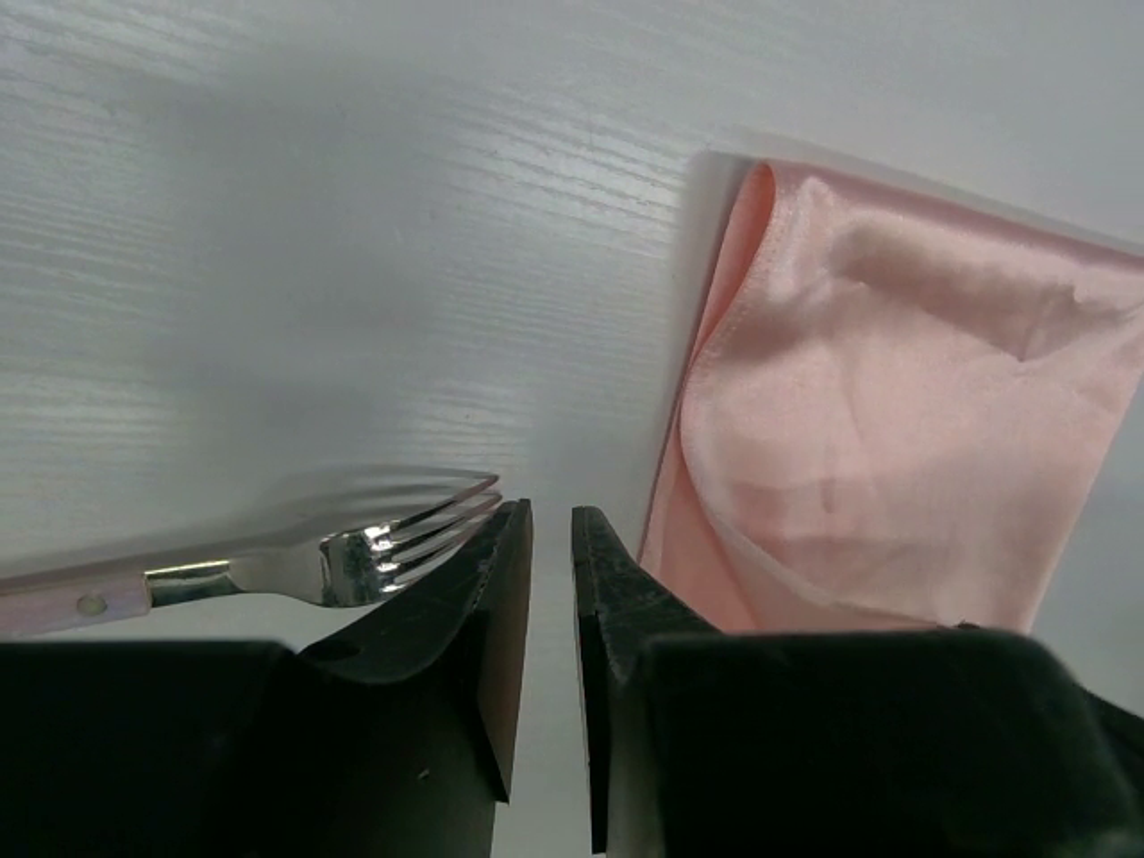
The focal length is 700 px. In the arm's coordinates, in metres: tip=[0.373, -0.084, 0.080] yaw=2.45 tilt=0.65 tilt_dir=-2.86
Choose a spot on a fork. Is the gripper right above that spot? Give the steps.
Fork: at (351, 555)
Spot straight below the gripper: (464, 417)
Gap right in the image ≈ -0.039 m
Gap up in the image ≈ -0.033 m
Image right, in the arm's axes = (cos(yaw), sin(yaw)) = (cos(2.45), sin(2.45)) = (-0.770, 0.638)
Image up, in the arm's axes = (-sin(yaw), cos(yaw)) = (-0.638, -0.770)
Move = gap right × image right + gap up × image up = -0.039 × (-0.770, 0.638) + (-0.033) × (-0.638, -0.770) = (0.051, 0.001) m
Goal = tip + move = (0.373, -0.084) + (0.051, 0.001) = (0.424, -0.083) m
Length of the move = √(0.051² + 0.001²) = 0.051 m
Lined up (within 0.02 m)? 0.051 ≥ 0.02, so no
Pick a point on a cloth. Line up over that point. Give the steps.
Cloth: at (912, 376)
Spot straight below the gripper: (464, 417)
Gap right in the image ≈ 0.180 m
Gap up in the image ≈ -0.007 m (measured in the arm's xy plane; from this camera angle, the point appears above the landing spot)
Image right, in the arm's axes = (cos(yaw), sin(yaw)) = (cos(2.45), sin(2.45)) = (-0.770, 0.638)
Image up, in the arm's axes = (-sin(yaw), cos(yaw)) = (-0.638, -0.770)
Move = gap right × image right + gap up × image up = 0.180 × (-0.770, 0.638) + (-0.007) × (-0.638, -0.770) = (-0.134, 0.120) m
Goal = tip + move = (0.373, -0.084) + (-0.134, 0.120) = (0.239, 0.036) m
Length of the move = √((-0.134)² + 0.120²) = 0.180 m
Lined up to begin with (within 0.02 m)? 0.180 ≥ 0.02, so no
